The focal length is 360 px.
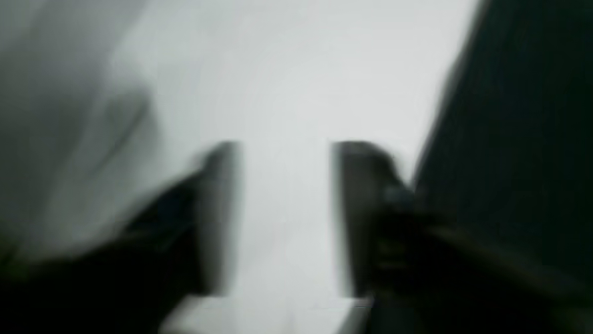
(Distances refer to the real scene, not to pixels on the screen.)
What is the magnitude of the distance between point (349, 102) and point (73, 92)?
0.226 metres

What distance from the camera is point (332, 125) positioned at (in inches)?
10.99

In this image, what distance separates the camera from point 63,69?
30.2 centimetres

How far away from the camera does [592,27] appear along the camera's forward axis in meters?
0.272

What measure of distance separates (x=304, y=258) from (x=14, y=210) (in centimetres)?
23.2

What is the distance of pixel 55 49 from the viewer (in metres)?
0.306

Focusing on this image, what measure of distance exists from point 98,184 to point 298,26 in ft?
0.668

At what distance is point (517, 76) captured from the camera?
261 millimetres

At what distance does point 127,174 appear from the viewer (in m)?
0.282

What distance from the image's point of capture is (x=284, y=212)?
0.882 feet

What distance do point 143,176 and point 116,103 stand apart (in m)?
0.067

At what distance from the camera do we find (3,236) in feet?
0.924

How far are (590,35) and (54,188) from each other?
42.6 cm

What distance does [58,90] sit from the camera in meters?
0.298

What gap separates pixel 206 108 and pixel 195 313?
15.5 cm

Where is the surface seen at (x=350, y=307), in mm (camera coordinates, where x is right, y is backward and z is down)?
(37, -246, 95)

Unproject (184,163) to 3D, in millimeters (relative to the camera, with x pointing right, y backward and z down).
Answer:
(-87, -281, -3)

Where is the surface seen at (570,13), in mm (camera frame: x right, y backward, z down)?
(209, -276, -117)
